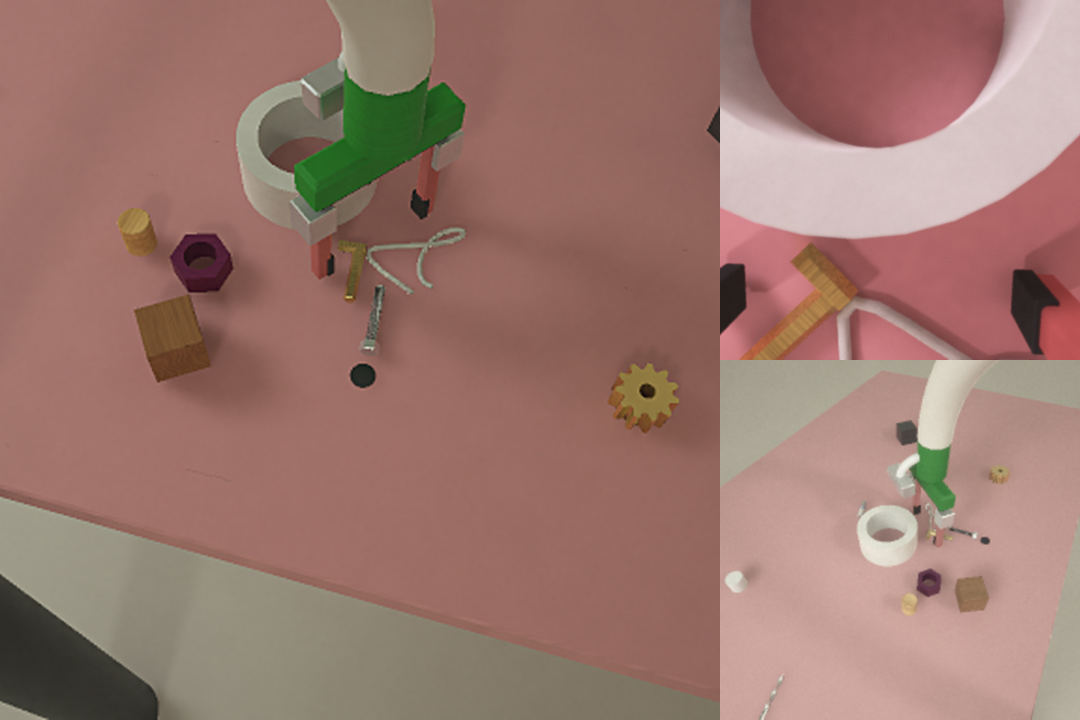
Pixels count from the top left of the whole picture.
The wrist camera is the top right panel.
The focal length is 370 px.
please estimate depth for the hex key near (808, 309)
11.2cm.
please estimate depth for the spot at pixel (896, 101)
11.3cm.
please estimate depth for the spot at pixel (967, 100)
11.2cm.
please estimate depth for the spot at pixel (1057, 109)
6.4cm.
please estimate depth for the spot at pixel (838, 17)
11.1cm.
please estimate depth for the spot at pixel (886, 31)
11.1cm.
